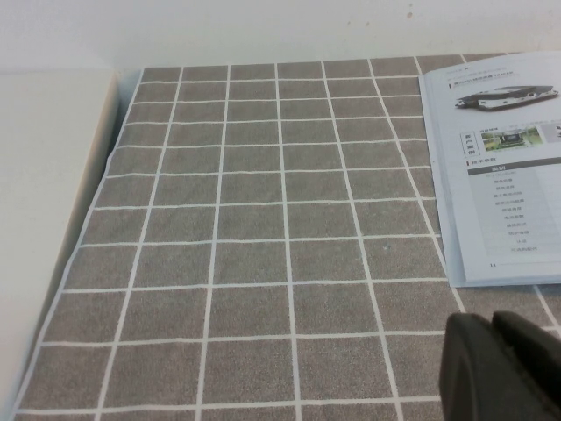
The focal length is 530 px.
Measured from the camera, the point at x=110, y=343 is 0.299 m away.
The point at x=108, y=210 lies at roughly 0.391 m from the camera.
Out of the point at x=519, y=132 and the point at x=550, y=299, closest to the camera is the point at x=550, y=299.
